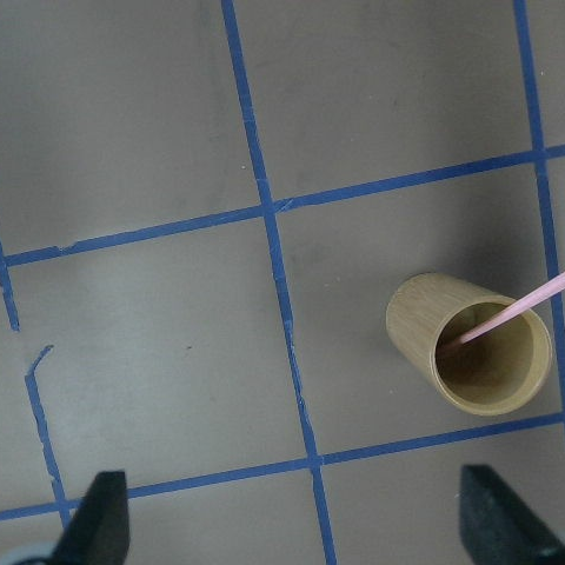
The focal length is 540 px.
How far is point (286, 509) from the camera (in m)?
0.52
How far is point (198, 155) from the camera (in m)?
0.47
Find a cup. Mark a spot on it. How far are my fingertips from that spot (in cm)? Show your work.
Where the fingertips would meet: at (290, 483), depth ≈ 16.0 cm
Cup: at (497, 371), depth ≈ 41.2 cm
Ahead = object depth - fingertip depth = 41.2 - 16.0 = 25.2 cm
Right of the fingertips ≈ 17.4 cm
Down from the fingertips ≈ 1.0 cm
Distance = √(ahead² + right² + down²) = √(25.2² + 17.4² + 1.0²) = 30.6 cm
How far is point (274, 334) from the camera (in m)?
0.49
